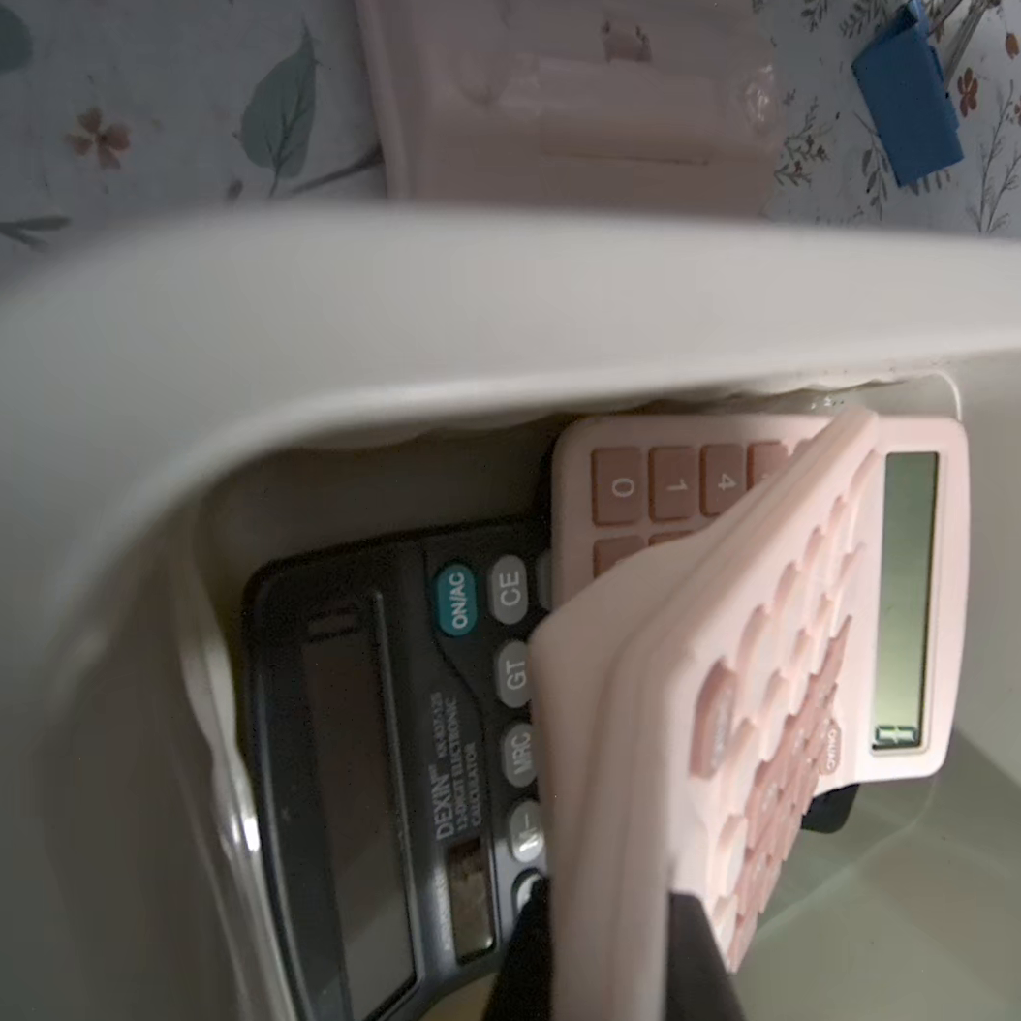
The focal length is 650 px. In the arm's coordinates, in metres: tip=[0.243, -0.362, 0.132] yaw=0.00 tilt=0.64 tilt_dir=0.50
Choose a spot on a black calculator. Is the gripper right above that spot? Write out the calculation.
Black calculator: pixel (391, 741)
Spot straight below the gripper: (424, 731)
Gap right in the picture ≈ -0.008 m
Gap up in the picture ≈ 0.000 m
Picture right, in the arm's axes = (cos(yaw), sin(yaw)) = (cos(0.00), sin(0.00)) = (1.000, 0.000)
Picture up, in the arm's axes = (-sin(yaw), cos(yaw)) = (0.000, 1.000)
Move = gap right × picture right + gap up × picture up = -0.008 × (1.000, 0.000) + 0.000 × (0.000, 1.000) = (-0.008, 0.000) m
New position = tip + move = (0.243, -0.362) + (-0.008, 0.000) = (0.235, -0.362) m
Length of the move = √((-0.008)² + 0.000²) = 0.008 m
Lined up (within 0.02 m)? 0.008 < 0.02, so yes
